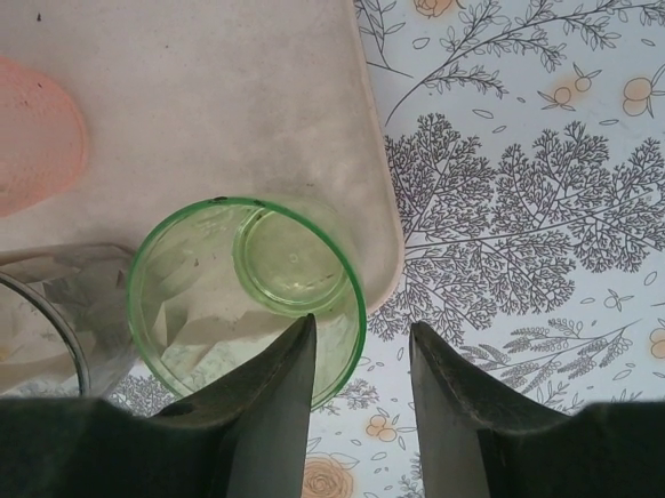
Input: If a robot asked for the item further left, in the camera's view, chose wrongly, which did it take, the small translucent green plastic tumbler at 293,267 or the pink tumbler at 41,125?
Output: The small translucent green plastic tumbler
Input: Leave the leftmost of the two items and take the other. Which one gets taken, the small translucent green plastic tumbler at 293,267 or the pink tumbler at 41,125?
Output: The small translucent green plastic tumbler
